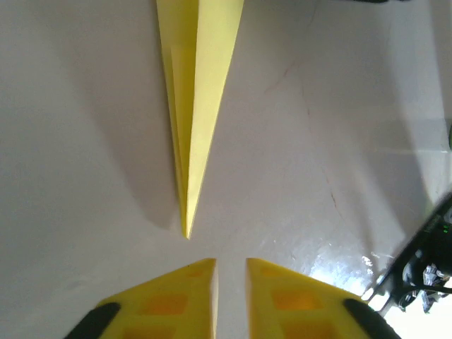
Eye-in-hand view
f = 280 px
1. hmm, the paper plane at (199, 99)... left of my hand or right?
Left.
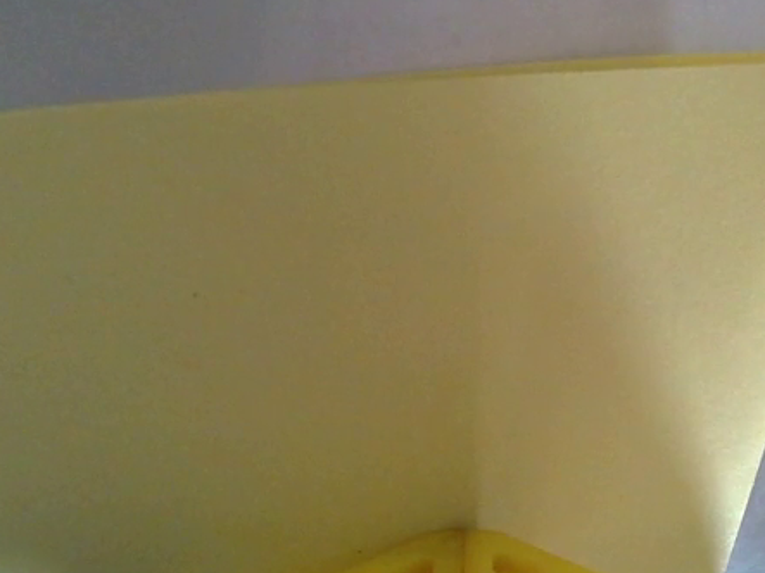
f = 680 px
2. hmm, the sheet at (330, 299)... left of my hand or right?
Left.
